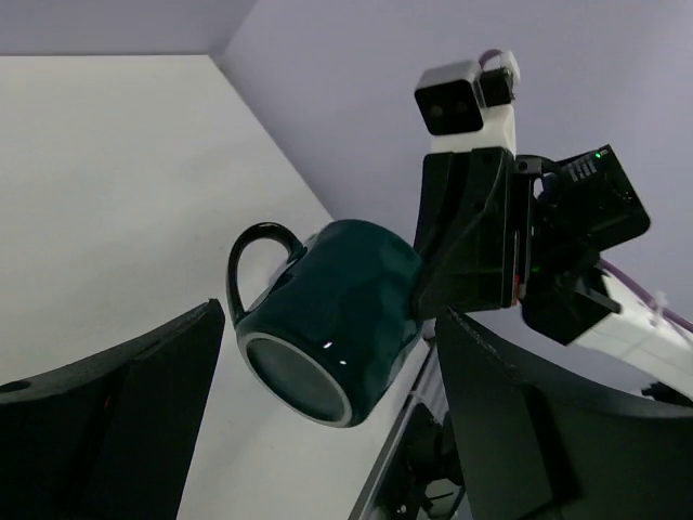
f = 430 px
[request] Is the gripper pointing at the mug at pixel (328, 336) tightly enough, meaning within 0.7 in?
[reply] no
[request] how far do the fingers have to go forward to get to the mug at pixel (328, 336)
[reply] 1.3 cm
